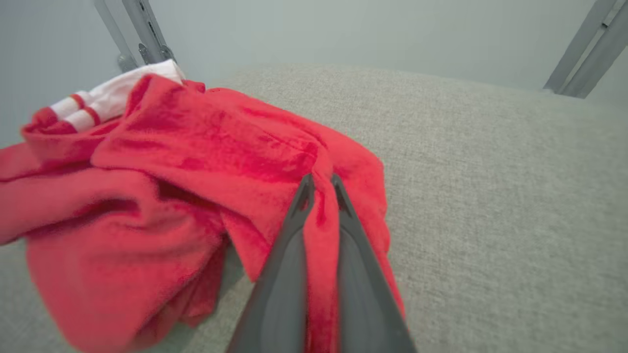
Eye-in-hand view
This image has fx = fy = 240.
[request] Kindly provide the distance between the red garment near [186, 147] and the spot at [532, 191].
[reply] 17.6 centimetres
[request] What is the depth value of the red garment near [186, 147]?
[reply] 10.0 centimetres
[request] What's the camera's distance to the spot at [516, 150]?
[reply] 15.0 centimetres
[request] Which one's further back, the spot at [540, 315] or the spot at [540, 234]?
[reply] the spot at [540, 234]
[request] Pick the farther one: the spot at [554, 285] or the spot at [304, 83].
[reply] the spot at [304, 83]
